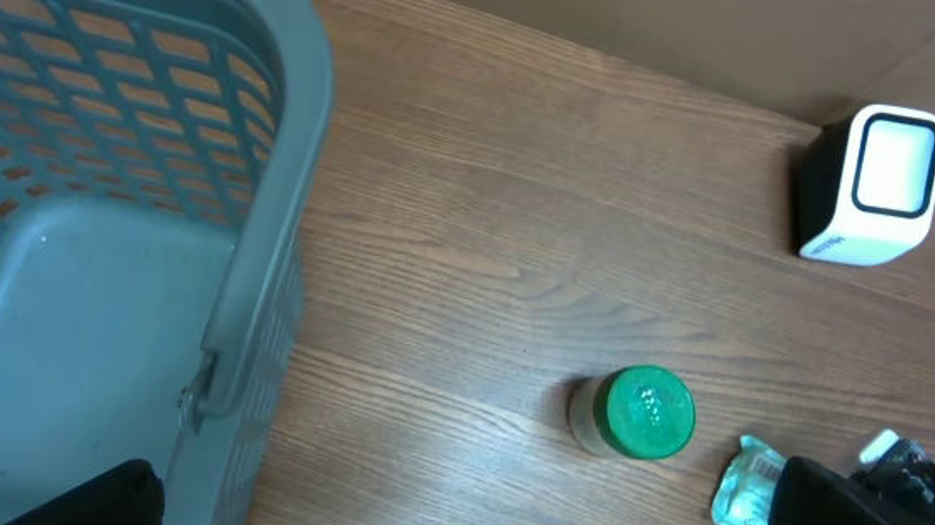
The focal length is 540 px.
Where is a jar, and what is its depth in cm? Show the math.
Position in the image: (633, 412)
Opposite edges: (631, 367), (631, 456)
Size in pixels = 456 - 367 = 89 px
Real size ≈ 6.0 cm
Depth = focal length * real size / size in pixels = 540 * 6.0 / 89 = 36.4 cm
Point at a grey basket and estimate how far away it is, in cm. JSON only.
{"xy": [123, 122], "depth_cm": 30.7}
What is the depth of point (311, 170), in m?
0.19
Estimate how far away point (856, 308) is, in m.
0.51
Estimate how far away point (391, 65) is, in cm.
51.9
